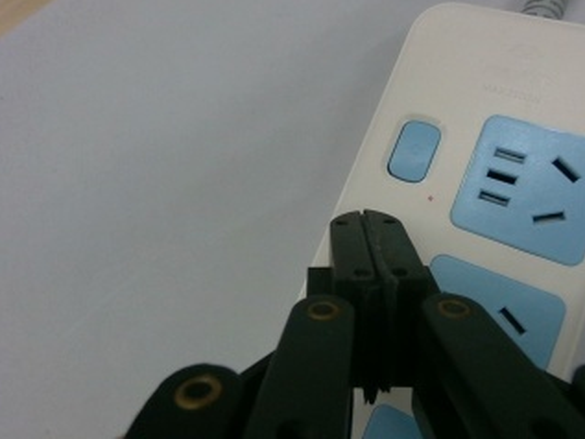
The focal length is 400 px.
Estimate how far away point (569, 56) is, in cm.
11.1
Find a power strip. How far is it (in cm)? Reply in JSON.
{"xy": [504, 139], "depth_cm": 11.0}
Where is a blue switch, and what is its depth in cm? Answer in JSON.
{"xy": [410, 157], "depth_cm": 11.6}
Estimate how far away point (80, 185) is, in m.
0.181
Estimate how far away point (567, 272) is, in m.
0.099
